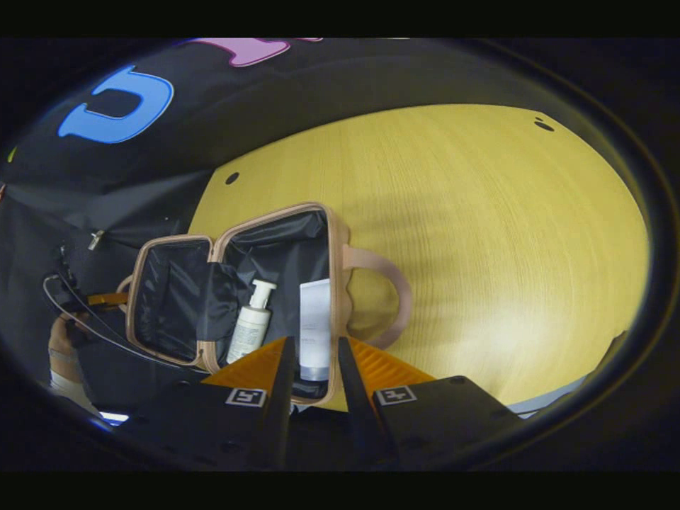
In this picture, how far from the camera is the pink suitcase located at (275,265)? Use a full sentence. From where the picture was taken, the pink suitcase located at (275,265) is about 342mm away.
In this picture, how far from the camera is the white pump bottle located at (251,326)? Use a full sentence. From where the picture was taken, the white pump bottle located at (251,326) is about 303mm away.
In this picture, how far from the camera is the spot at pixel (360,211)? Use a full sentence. From where the picture was taken, the spot at pixel (360,211) is about 328mm away.
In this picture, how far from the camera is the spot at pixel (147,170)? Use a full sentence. From where the picture was taken, the spot at pixel (147,170) is about 389mm away.
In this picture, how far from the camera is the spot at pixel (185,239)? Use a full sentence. From where the picture was taken, the spot at pixel (185,239) is about 382mm away.
